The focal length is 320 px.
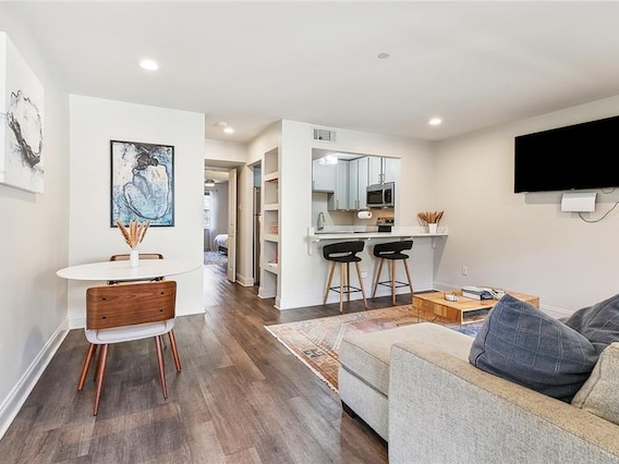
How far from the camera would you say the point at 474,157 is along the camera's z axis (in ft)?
15.6

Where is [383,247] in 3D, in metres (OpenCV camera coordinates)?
(1.01, 0.22, 4.50)

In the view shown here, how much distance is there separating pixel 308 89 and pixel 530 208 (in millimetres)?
3086

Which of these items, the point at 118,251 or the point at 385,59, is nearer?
the point at 385,59

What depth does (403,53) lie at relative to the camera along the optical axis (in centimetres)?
249

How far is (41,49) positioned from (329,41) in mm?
2116

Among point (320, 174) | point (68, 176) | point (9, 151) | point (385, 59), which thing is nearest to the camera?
point (9, 151)

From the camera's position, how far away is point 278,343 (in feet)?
9.66

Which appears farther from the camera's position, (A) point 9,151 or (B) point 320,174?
(B) point 320,174

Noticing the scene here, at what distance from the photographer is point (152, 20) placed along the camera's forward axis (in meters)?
2.02

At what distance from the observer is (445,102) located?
11.7 ft

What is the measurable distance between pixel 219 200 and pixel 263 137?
724 cm

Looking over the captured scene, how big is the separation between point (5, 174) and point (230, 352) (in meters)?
1.94

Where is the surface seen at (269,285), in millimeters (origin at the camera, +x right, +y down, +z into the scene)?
(-583, 783, 4695)

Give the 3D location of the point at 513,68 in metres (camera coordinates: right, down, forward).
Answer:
(1.69, -1.36, 2.74)

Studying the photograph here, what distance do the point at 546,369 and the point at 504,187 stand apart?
3995 mm

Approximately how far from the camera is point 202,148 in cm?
384

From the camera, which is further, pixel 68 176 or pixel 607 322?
pixel 68 176

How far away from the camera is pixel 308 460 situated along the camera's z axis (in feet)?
5.02

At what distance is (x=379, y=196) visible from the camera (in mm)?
5493

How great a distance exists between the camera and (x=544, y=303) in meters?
4.00

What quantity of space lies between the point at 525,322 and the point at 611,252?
3.41 metres

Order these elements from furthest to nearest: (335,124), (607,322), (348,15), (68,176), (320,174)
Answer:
1. (320,174)
2. (335,124)
3. (68,176)
4. (348,15)
5. (607,322)
